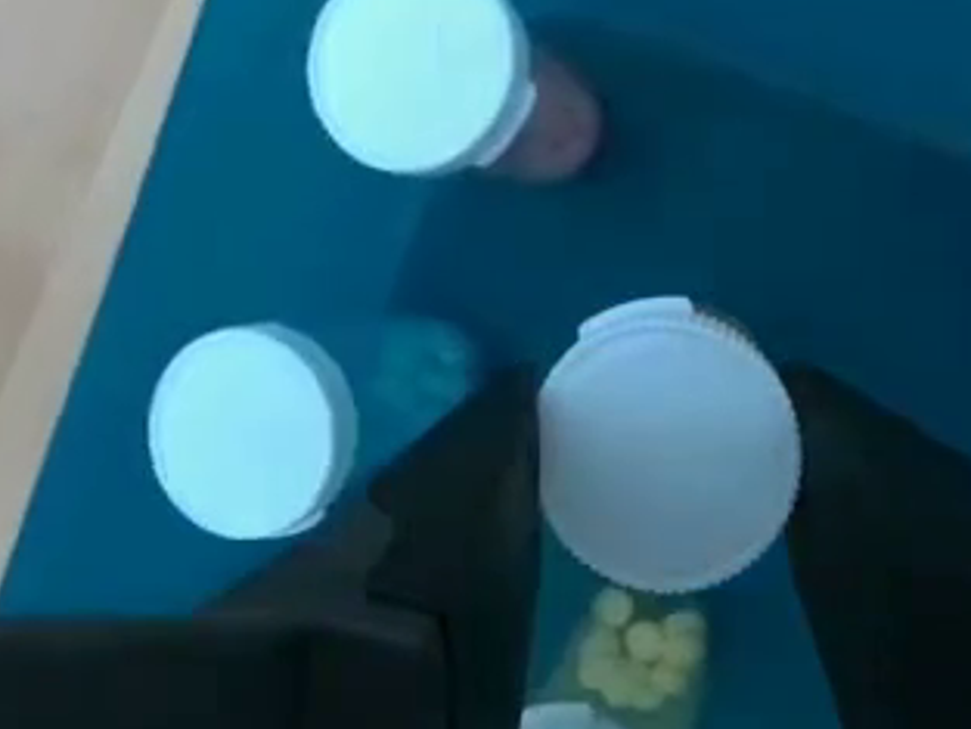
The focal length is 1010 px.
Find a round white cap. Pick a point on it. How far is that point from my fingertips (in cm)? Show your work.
Where the fingertips would meet: pixel (665, 417), depth: about 11.0 cm
Round white cap: pixel (423, 94), depth: about 11.7 cm
Forward = object depth - fingertip depth = 11.7 - 11.0 = 0.7 cm
Right of the fingertips: about -2.7 cm
Down from the fingertips: about -3.6 cm
Distance = sqrt(forward^2 + right^2 + down^2) = sqrt(0.7^2 + (-2.7)^2 + (-3.6)^2) = 4.6 cm
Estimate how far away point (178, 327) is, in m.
0.127
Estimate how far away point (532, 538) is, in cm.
9.0
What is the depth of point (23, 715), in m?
0.036
